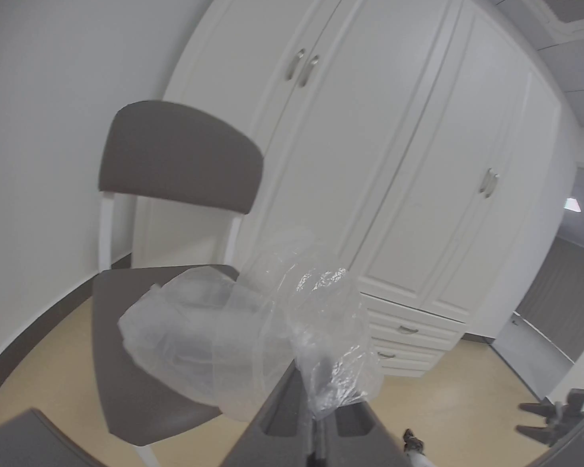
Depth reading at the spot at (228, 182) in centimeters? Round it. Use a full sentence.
The spot at (228, 182) appears at a camera distance of 51 cm.
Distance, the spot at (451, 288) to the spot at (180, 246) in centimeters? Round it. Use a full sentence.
The vector from the spot at (451, 288) to the spot at (180, 246) has a length of 111 cm.
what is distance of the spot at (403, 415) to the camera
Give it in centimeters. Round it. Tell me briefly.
The depth of the spot at (403, 415) is 65 cm.
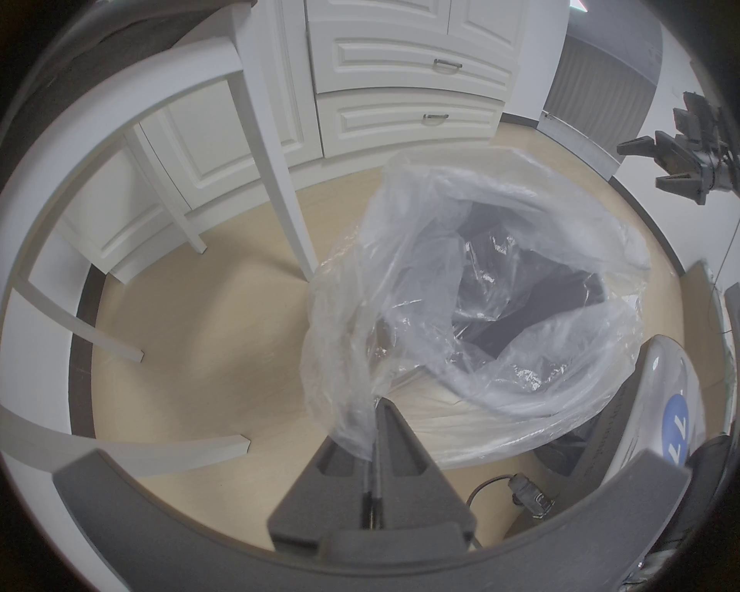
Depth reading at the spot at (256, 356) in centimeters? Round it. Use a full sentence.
The spot at (256, 356) appears at a camera distance of 32 cm.
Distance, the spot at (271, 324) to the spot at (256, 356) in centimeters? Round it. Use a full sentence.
The vector from the spot at (271, 324) to the spot at (256, 356) has a length of 6 cm.
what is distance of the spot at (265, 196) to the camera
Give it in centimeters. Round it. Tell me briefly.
The depth of the spot at (265, 196) is 51 cm.
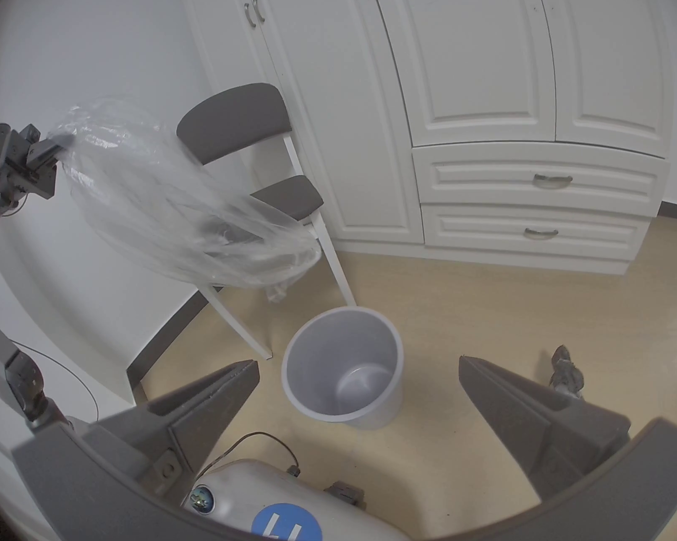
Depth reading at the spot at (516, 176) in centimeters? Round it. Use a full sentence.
The spot at (516, 176) appears at a camera distance of 44 cm.
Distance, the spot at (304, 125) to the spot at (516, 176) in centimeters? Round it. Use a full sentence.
The vector from the spot at (304, 125) to the spot at (516, 176) has a length of 69 cm.
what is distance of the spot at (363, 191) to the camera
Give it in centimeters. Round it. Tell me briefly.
The depth of the spot at (363, 191) is 75 cm.
